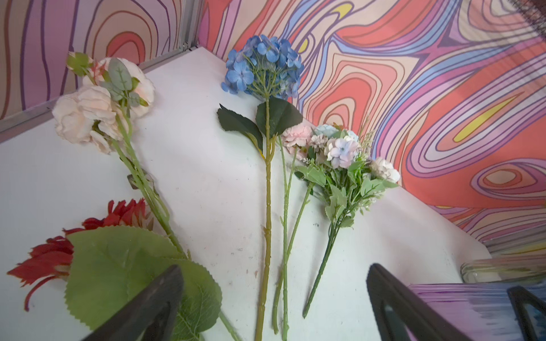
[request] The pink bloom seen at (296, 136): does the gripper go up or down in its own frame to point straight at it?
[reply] down
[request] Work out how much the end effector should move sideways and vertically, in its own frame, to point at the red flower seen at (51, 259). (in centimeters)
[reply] left 15.0 centimeters; down 2.2 centimeters
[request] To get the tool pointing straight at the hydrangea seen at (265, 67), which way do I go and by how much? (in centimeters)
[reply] left 1.5 centimeters; up 8.4 centimeters
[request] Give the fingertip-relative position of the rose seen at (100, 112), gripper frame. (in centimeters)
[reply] left 19.1 centimeters; up 4.4 centimeters; forward 15.6 centimeters
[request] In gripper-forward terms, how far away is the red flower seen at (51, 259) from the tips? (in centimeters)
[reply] 3.0 centimeters
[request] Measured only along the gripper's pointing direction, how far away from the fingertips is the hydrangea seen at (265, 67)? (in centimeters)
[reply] 40.0 centimeters
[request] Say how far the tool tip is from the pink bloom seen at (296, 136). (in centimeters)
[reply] 33.1 centimeters
